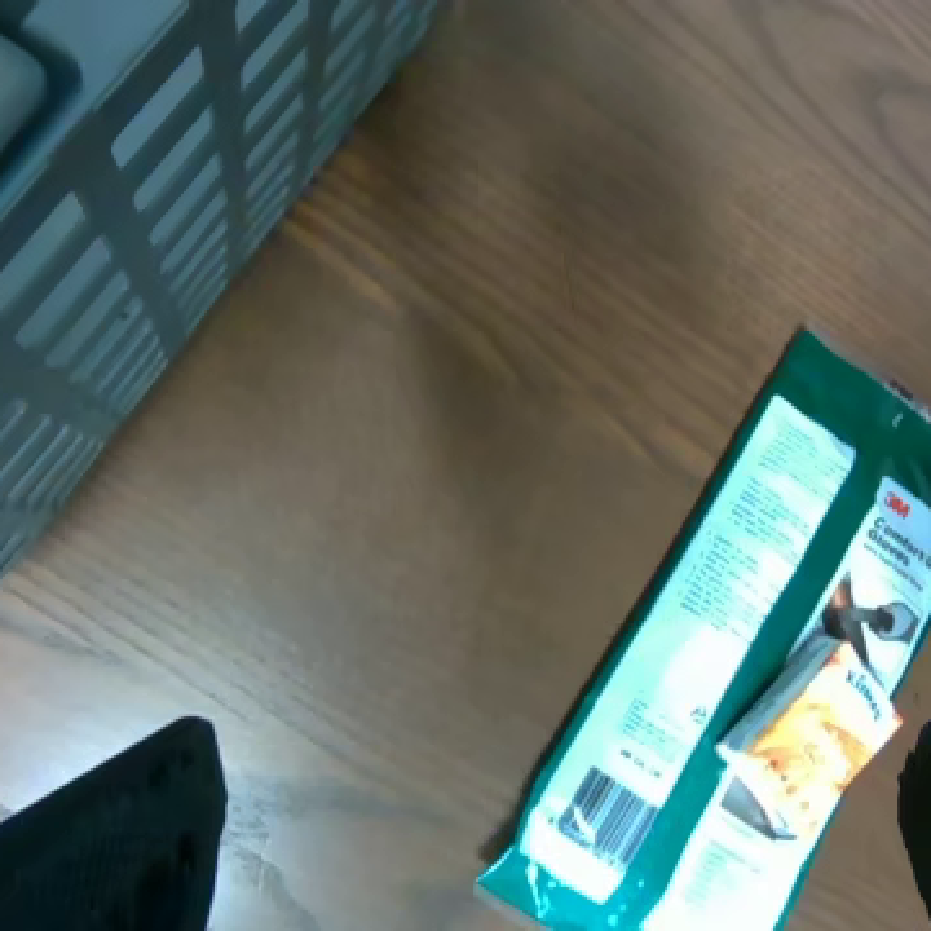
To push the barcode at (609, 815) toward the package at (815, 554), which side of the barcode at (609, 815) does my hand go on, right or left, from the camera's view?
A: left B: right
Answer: A
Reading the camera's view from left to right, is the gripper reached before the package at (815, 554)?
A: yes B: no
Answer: A
